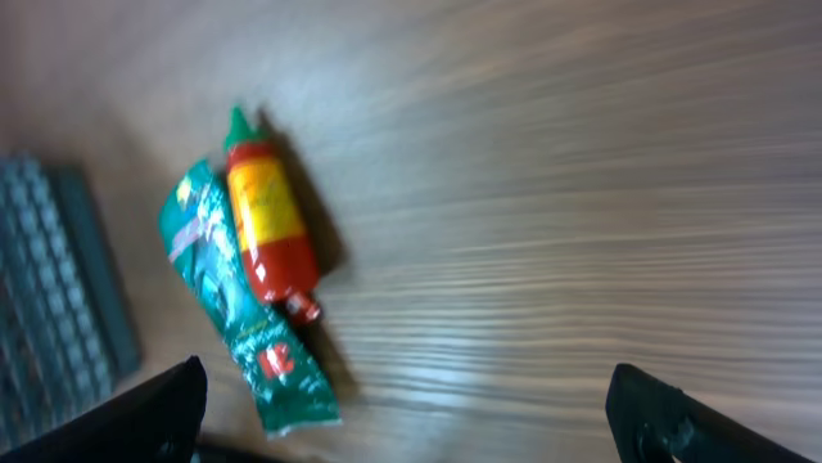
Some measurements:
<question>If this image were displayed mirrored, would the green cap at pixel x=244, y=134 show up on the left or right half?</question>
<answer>right</answer>
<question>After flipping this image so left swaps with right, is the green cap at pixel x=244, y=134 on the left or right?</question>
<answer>right</answer>
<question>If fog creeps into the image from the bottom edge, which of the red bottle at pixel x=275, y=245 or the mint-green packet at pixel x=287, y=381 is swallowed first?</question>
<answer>the mint-green packet</answer>
